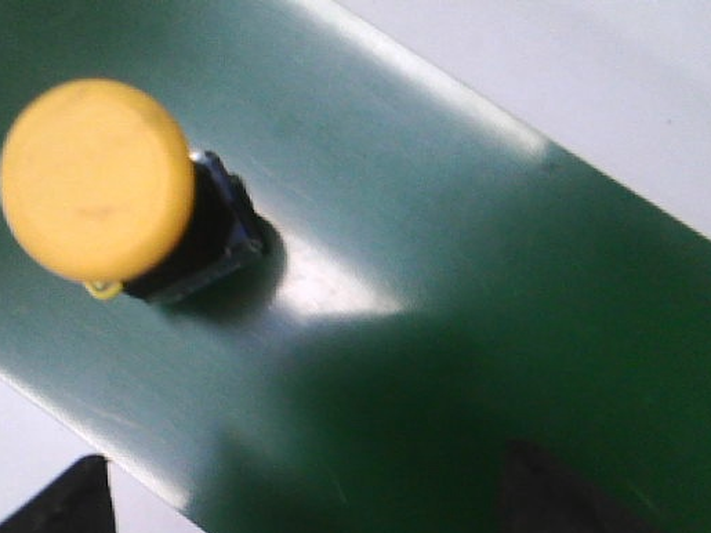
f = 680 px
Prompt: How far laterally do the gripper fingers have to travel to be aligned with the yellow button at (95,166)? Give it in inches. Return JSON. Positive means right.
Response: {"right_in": -1.3}

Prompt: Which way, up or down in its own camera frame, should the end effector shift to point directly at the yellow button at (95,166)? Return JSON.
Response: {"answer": "up"}

